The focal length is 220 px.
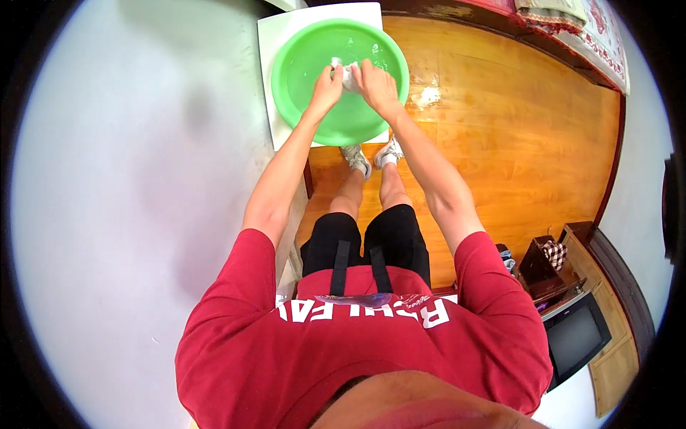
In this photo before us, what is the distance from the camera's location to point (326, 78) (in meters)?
0.402

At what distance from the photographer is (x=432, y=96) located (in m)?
0.904

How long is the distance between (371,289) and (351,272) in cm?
6.9

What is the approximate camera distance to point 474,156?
1.056m

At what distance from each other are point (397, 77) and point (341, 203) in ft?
1.394

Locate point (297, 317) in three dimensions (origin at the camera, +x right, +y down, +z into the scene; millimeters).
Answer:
(-57, 132, 243)

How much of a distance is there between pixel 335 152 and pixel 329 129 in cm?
55.9

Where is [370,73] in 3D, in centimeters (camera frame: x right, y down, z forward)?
(5.5, -28.4, 38.8)

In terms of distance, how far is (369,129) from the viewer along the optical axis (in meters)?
0.568

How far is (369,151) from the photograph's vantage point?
110.1cm

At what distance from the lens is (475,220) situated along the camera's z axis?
26.0 cm

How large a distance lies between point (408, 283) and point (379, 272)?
0.075 m

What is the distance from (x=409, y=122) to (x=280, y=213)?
0.280 m

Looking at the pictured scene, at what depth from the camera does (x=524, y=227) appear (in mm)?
1205

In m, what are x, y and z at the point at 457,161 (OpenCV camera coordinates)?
(0.643, -0.275, 1.104)

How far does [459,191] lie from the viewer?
0.284 m

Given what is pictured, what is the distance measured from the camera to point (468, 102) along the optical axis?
2.884ft

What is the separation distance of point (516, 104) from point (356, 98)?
90.9 cm
